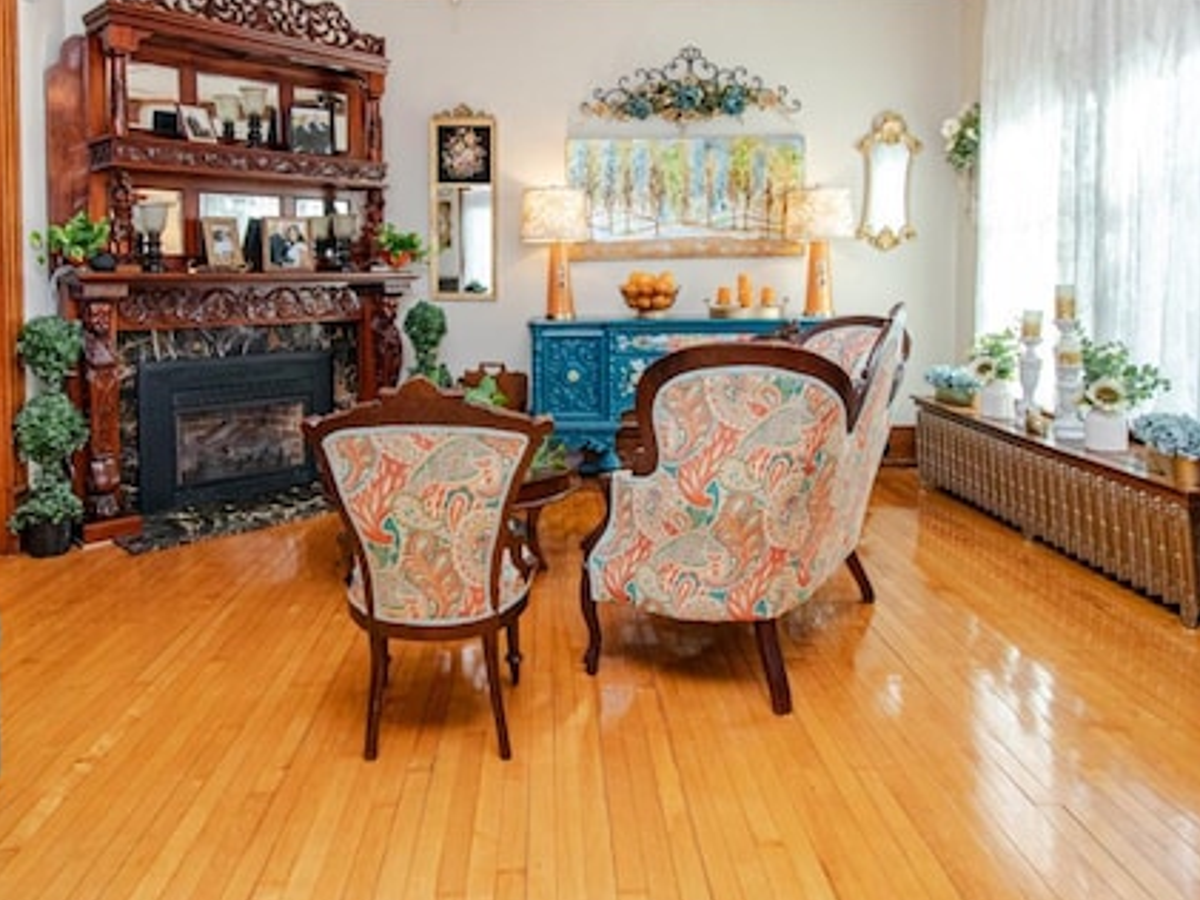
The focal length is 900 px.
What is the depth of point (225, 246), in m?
4.863
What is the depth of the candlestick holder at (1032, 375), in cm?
434.4
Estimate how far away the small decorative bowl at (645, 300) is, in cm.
554.7
